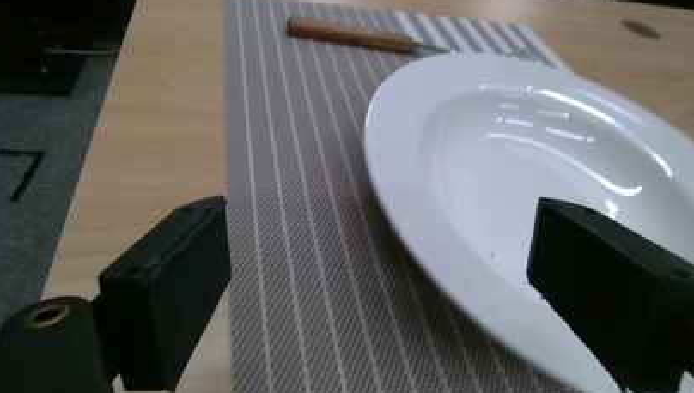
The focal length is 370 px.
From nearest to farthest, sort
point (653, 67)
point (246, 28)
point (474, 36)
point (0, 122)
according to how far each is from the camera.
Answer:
point (246, 28)
point (474, 36)
point (653, 67)
point (0, 122)

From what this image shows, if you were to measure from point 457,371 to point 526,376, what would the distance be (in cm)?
3.0

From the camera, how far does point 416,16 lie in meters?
0.352

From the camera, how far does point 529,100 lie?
231 mm

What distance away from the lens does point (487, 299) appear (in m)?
0.127

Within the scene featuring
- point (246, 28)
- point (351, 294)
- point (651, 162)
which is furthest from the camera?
point (246, 28)

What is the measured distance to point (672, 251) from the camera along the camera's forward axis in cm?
18.7

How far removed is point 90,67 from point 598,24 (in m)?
1.418

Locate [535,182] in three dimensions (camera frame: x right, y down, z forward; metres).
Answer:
(0.108, -0.008, 0.212)

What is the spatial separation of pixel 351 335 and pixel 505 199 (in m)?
0.112

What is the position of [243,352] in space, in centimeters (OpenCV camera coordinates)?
(-3.8, 5.7, 13.6)

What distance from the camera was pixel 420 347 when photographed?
0.490 ft

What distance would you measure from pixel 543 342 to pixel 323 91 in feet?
0.619

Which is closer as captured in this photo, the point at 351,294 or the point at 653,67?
the point at 351,294

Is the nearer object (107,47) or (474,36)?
(474,36)

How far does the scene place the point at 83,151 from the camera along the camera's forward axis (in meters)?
1.011

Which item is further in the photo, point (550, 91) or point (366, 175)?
point (550, 91)

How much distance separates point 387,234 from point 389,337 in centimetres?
5.0

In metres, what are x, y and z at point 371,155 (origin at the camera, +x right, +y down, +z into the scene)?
(0.011, -0.018, 0.162)

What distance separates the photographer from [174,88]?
22.1 centimetres

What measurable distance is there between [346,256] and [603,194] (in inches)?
6.28

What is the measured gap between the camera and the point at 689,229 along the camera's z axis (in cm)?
19.0

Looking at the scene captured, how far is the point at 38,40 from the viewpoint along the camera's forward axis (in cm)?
123.0
